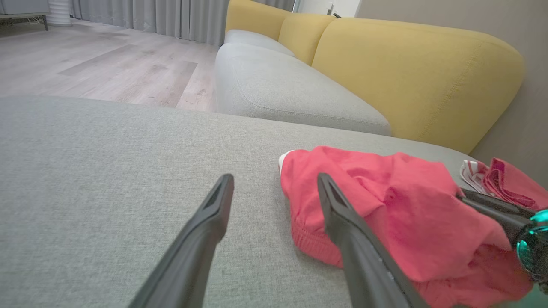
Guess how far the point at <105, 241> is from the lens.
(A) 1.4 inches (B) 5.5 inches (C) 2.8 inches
B
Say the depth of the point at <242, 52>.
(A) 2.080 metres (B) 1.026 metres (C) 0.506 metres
B
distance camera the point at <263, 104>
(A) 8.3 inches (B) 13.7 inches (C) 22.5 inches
C
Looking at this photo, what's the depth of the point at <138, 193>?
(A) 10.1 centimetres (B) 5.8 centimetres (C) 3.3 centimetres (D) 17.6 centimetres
D
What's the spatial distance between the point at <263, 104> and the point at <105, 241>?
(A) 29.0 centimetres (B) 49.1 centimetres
B
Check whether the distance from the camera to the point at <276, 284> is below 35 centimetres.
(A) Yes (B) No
A
